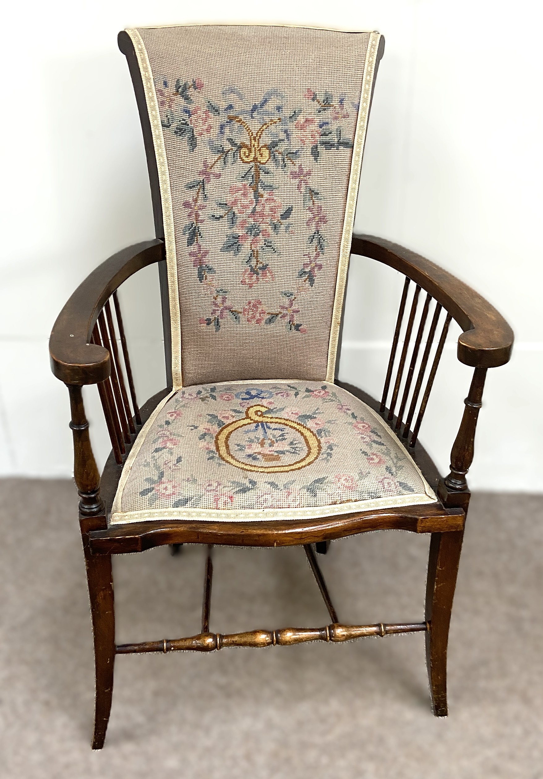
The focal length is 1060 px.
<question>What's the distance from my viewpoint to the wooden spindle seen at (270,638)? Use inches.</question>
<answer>About 62.5in.</answer>
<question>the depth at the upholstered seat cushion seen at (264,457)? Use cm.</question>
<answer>About 157.9cm.</answer>
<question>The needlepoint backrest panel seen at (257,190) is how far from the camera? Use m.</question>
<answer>About 1.719m.</answer>
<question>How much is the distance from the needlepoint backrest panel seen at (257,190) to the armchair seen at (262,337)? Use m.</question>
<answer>About 0.242m.</answer>
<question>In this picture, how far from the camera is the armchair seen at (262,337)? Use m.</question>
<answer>About 1.780m.</answer>
